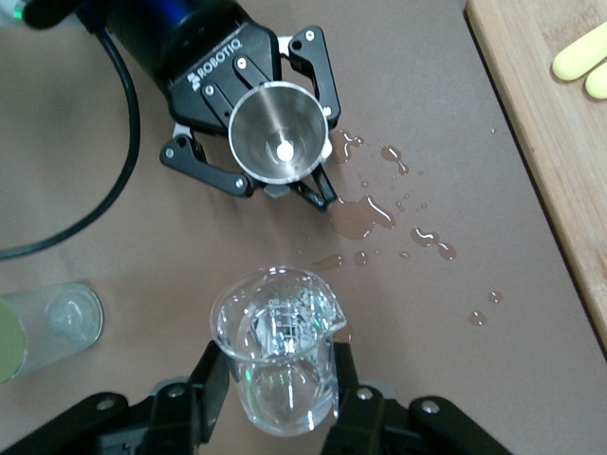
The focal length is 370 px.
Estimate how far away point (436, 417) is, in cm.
10.2
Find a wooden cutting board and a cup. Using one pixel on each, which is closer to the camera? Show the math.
Wooden cutting board: pixel (560, 123), depth ≈ 25.9 cm
Cup: pixel (51, 322), depth ≈ 31.8 cm
Comparison: 25.9 < 31.8
Closer: wooden cutting board
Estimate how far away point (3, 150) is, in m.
0.39
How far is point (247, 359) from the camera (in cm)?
13.5
